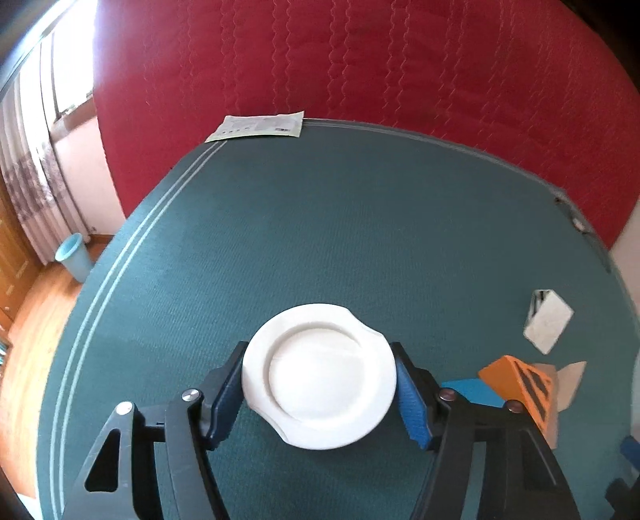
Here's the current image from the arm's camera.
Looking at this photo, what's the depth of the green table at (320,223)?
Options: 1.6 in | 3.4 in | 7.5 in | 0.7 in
7.5 in
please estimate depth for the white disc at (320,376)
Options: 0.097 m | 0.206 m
0.097 m
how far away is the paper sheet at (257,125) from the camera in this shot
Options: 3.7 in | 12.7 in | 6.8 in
12.7 in
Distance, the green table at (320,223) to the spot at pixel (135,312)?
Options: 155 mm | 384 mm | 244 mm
155 mm
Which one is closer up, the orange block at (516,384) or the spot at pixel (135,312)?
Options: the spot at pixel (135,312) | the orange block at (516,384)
the orange block at (516,384)
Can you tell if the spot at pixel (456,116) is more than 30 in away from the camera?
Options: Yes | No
No
